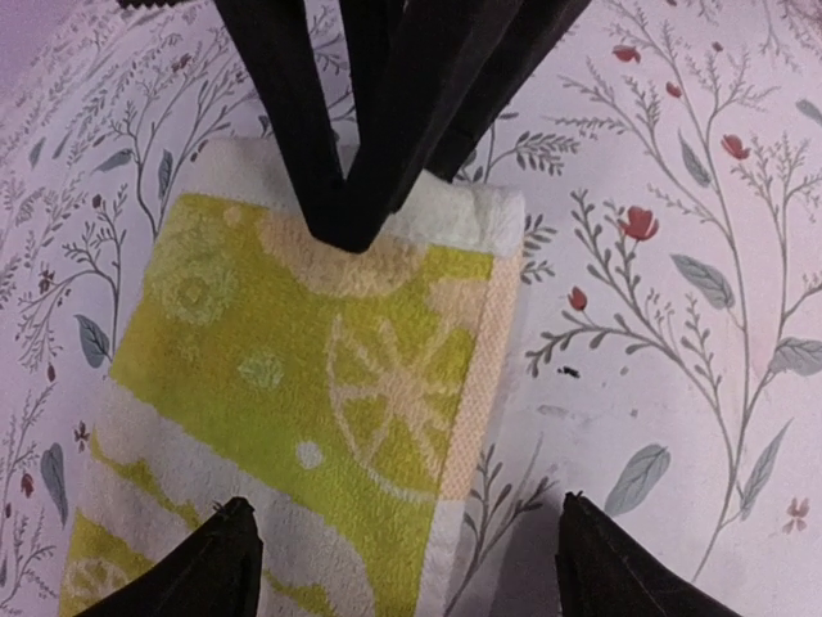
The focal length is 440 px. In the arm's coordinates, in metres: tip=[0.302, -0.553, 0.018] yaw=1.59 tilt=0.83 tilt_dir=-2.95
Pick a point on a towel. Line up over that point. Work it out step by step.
Towel: at (298, 375)
Where the gripper would land: (408, 523)
Offset right in the picture ≈ -0.029 m
Offset up in the picture ≈ 0.037 m
Picture right, in the arm's axes = (cos(yaw), sin(yaw)) = (cos(1.59), sin(1.59)) = (-0.019, 1.000)
Picture up, in the arm's axes = (-sin(yaw), cos(yaw)) = (-1.000, -0.019)
Move = offset right × picture right + offset up × picture up = -0.029 × (-0.019, 1.000) + 0.037 × (-1.000, -0.019) = (-0.036, -0.030) m
Target = tip + move = (0.302, -0.553) + (-0.036, -0.030) = (0.266, -0.583) m
Distance to move = √((-0.036)² + (-0.030)²) = 0.047 m
Lined up before moving (within 0.02 m)? 0.047 ≥ 0.02, so no
